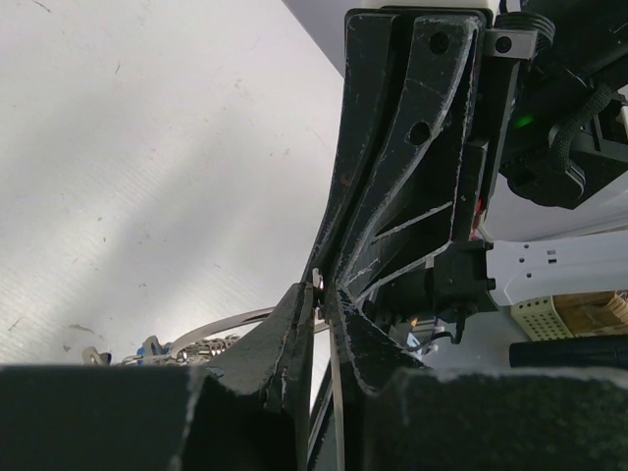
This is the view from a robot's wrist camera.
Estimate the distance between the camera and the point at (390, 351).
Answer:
Approximately 3.3 inches
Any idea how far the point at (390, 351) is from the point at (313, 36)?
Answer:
Approximately 23.9 inches
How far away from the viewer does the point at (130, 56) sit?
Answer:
Approximately 15.7 inches
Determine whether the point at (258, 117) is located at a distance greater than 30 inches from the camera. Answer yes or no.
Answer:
No
